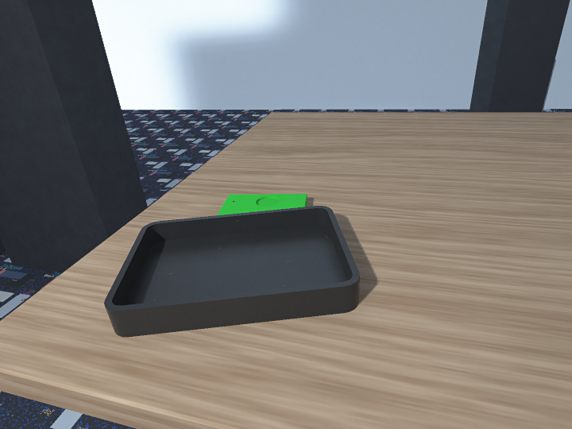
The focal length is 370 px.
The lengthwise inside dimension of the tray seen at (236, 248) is 7.8 in.
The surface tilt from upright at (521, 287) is 90°.
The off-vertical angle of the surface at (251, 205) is 89°.
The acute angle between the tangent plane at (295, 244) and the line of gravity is 90°.
